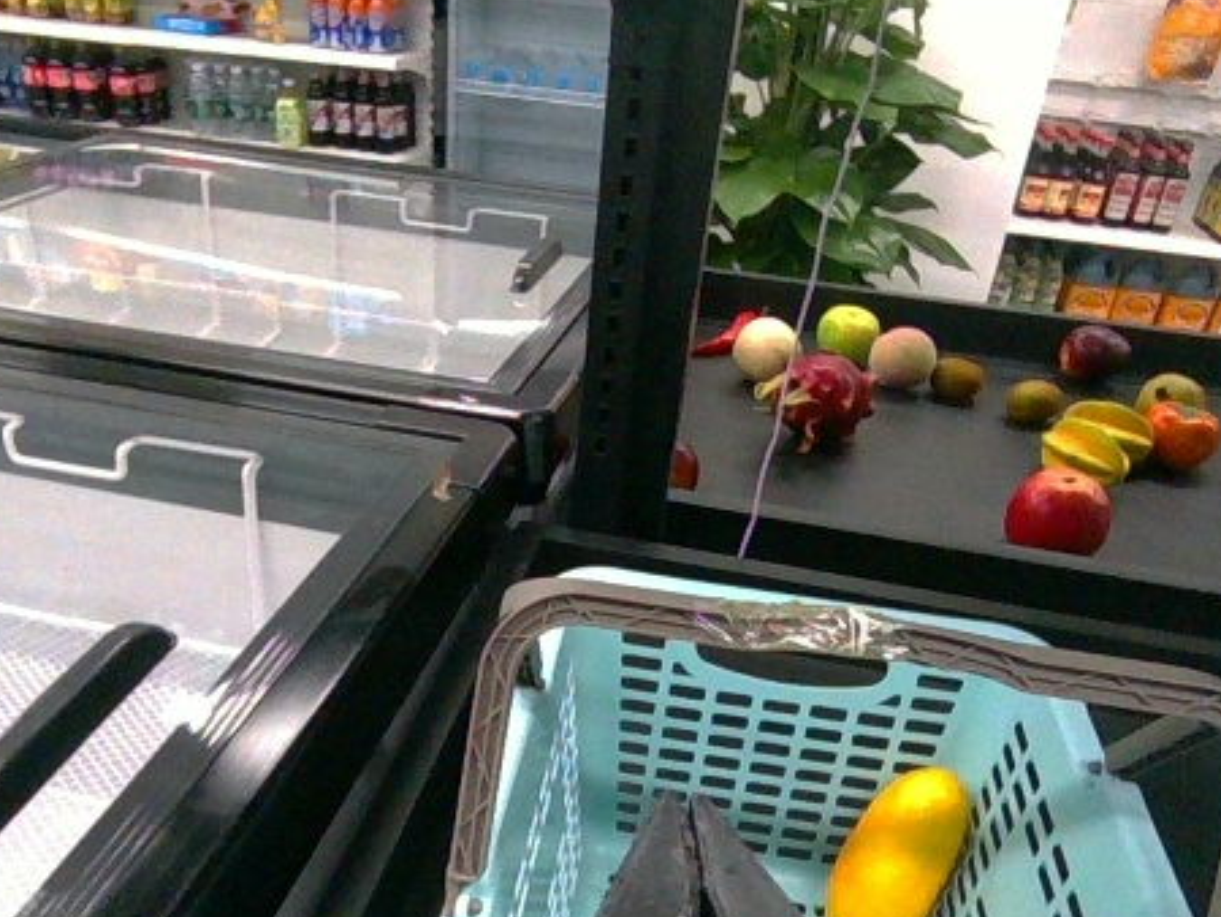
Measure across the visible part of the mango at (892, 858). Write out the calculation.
True span ≈ 5.8 cm
Opposite edges: (850, 835), (943, 887)
Span in the image = √((943 - 850)² + (887 - 835)²) = 107 px
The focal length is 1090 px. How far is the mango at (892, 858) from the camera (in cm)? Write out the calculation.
Depth = focal length · true span / span in the image = 1090 · 5.8 / 107 = 59.1 cm
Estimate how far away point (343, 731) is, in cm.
60.4
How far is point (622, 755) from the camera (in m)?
0.676
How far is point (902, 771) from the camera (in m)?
0.649
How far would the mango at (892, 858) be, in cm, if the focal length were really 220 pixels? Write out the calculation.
Depth = focal length · true span / span in the image = 220 · 5.8 / 107 = 11.9 cm
